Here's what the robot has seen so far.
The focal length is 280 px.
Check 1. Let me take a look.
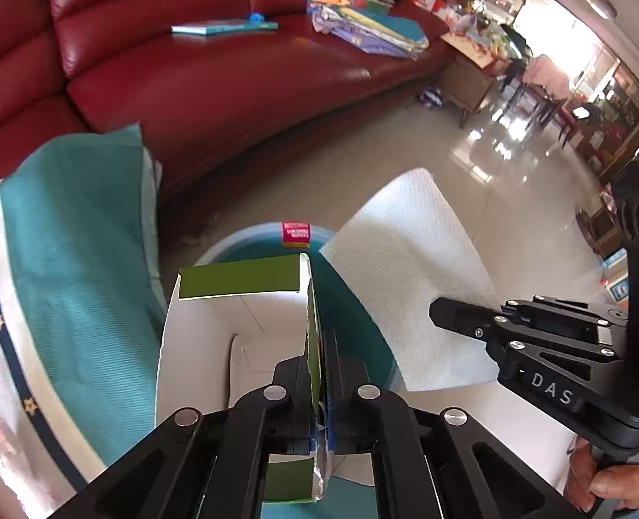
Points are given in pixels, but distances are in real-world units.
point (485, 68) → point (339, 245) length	1.562 m
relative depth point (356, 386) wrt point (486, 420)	-0.573 m
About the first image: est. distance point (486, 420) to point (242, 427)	0.918 m
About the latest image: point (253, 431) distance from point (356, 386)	0.035 m
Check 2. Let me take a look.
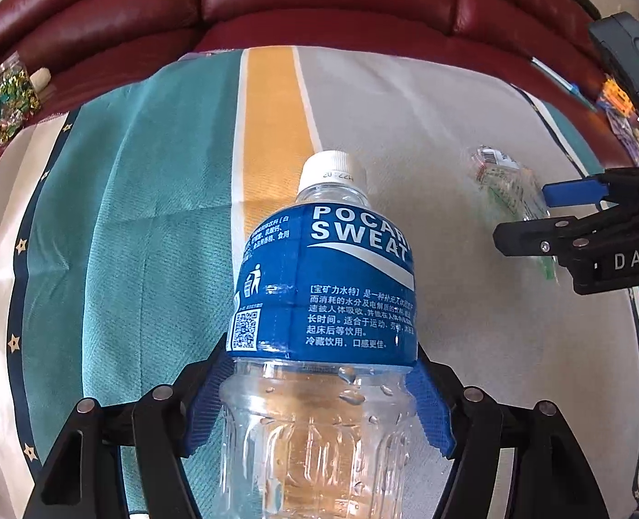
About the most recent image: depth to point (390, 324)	0.080 m
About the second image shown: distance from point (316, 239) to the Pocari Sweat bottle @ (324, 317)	0.024 m
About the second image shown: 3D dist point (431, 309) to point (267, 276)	0.091 m
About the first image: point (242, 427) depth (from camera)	0.062 m
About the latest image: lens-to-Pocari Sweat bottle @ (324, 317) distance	0.075 m
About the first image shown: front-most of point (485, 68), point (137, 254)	Point (137, 254)
